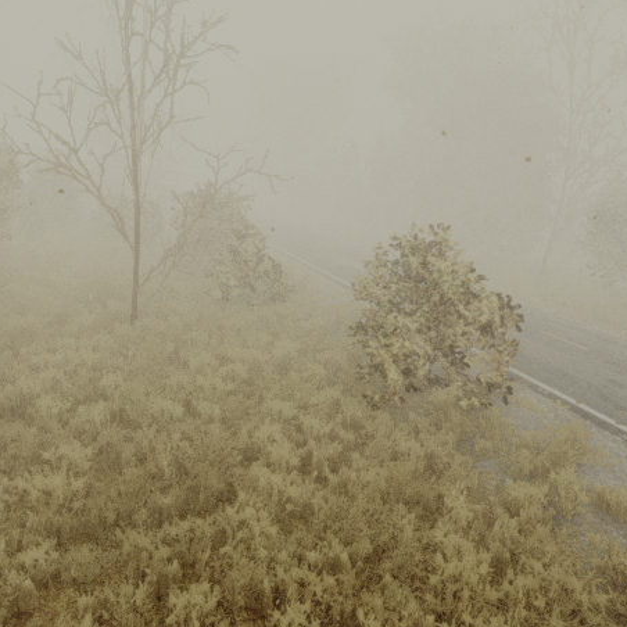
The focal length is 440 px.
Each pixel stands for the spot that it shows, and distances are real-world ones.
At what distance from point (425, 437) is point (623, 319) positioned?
15325 mm

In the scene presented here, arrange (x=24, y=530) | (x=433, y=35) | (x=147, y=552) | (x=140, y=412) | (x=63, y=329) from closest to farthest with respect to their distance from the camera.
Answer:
1. (x=147, y=552)
2. (x=24, y=530)
3. (x=140, y=412)
4. (x=63, y=329)
5. (x=433, y=35)

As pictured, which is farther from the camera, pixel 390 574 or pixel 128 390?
pixel 128 390

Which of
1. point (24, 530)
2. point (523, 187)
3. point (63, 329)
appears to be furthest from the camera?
point (523, 187)

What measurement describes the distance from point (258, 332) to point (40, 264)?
8.18 m

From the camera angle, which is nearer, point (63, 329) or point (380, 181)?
point (63, 329)

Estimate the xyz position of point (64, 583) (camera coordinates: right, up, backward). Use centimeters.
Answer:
(-232, -247, -429)

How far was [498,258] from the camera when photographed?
31.3 meters

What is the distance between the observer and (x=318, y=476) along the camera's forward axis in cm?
658

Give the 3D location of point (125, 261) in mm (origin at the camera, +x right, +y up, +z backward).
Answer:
(-7020, 1978, -16010)

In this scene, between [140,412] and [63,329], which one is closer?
[140,412]

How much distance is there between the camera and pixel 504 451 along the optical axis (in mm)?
7569

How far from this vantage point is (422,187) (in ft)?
102

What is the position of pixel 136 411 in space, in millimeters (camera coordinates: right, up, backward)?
(-2689, -1445, -6769)

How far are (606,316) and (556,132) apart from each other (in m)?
15.9

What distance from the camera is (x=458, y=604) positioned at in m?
4.66

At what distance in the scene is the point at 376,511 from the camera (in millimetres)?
5384
